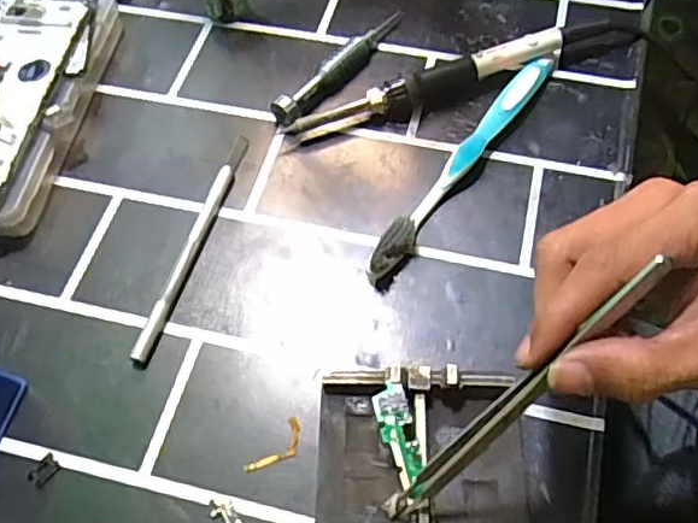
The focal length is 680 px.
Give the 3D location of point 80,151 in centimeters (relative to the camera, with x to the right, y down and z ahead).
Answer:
(-15.7, -6.5, 40.2)

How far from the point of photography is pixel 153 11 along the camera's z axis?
1.504 feet

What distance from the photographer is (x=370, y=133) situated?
1.293ft

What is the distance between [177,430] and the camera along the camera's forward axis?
32.1cm

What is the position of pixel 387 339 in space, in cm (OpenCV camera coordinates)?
(1.9, 3.8, 33.1)

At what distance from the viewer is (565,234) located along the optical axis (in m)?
0.248

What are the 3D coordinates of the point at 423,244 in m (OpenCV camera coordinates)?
(0.040, -0.009, 0.357)

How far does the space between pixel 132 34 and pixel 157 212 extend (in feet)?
0.497

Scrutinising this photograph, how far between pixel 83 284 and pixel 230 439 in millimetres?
117

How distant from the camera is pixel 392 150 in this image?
0.388 metres

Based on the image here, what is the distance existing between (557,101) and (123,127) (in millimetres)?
262

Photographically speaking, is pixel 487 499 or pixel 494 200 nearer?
pixel 487 499

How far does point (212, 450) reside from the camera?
314mm

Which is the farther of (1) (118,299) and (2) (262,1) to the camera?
(2) (262,1)

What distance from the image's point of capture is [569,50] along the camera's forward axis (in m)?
0.410

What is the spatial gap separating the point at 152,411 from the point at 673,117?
49.19 inches

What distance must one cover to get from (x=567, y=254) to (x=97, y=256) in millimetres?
248

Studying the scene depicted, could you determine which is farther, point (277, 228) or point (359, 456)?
point (277, 228)

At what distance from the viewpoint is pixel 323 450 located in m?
0.303

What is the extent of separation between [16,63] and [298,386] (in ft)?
0.840

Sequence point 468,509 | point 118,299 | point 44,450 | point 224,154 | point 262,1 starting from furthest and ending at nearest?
1. point 262,1
2. point 224,154
3. point 118,299
4. point 44,450
5. point 468,509

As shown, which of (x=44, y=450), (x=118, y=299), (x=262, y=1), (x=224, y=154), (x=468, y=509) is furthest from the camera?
(x=262, y=1)

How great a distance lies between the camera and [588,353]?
0.227 meters
